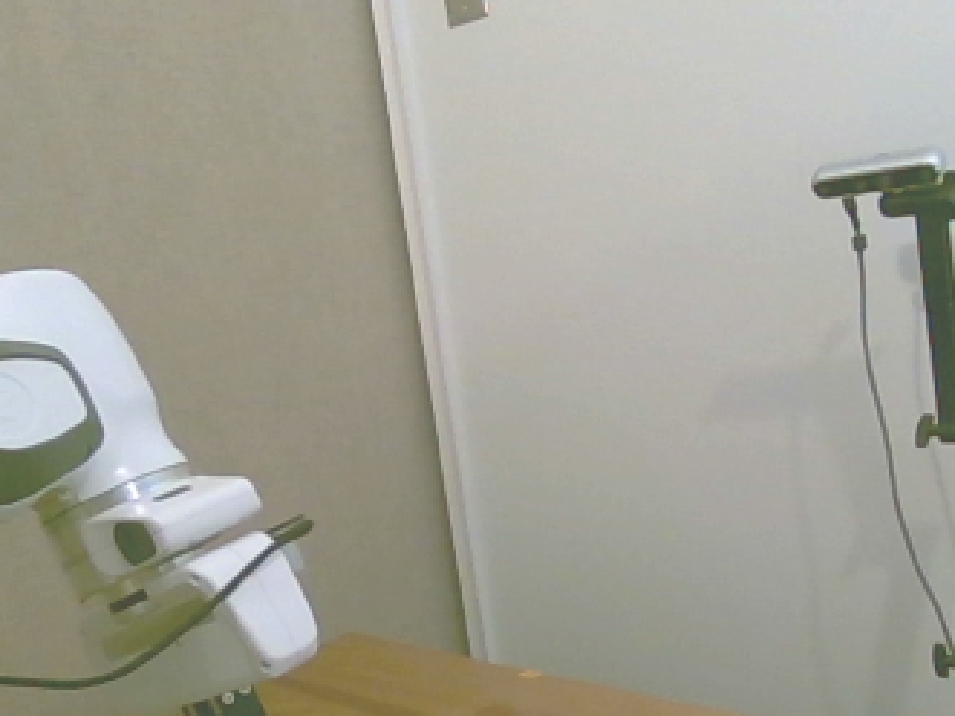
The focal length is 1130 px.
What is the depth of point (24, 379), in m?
0.552
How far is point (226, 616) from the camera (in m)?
0.581
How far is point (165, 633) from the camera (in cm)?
63.0
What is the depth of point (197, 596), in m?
0.599
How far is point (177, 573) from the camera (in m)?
0.581
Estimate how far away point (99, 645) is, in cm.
68.9
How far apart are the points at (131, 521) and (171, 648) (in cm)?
8.7
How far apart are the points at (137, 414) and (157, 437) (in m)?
0.017
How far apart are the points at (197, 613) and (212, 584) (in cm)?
4.4
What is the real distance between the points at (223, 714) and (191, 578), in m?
0.097
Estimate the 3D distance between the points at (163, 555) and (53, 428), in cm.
8.2
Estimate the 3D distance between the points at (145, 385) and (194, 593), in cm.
12.5
